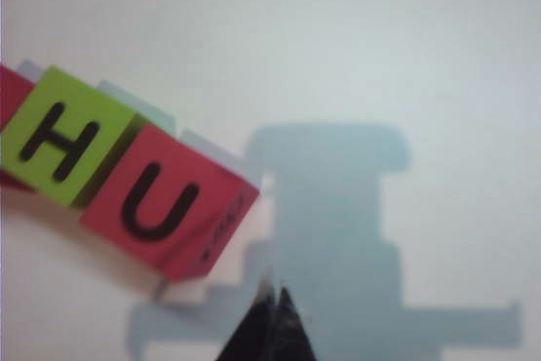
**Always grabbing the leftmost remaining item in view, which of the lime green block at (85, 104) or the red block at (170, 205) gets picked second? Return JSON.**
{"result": "the red block"}

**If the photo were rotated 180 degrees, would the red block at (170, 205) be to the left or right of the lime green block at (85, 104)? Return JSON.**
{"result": "left"}

